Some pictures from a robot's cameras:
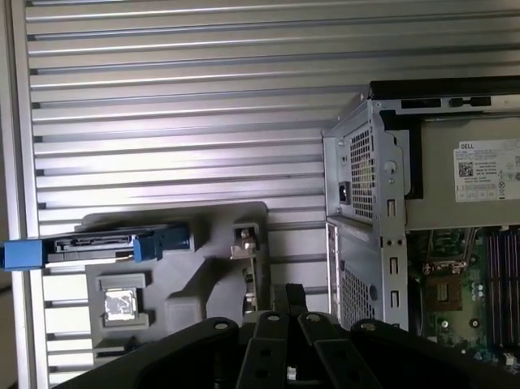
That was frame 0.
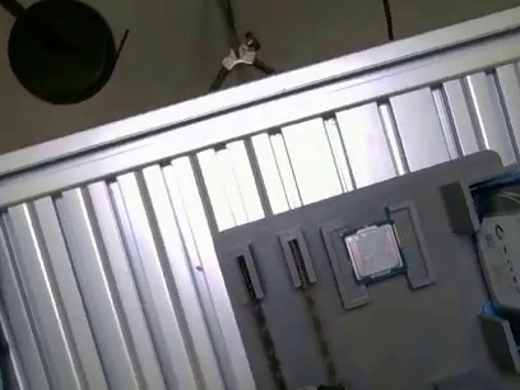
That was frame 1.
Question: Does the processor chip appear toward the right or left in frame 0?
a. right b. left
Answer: b.

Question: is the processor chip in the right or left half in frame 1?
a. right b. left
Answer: a.

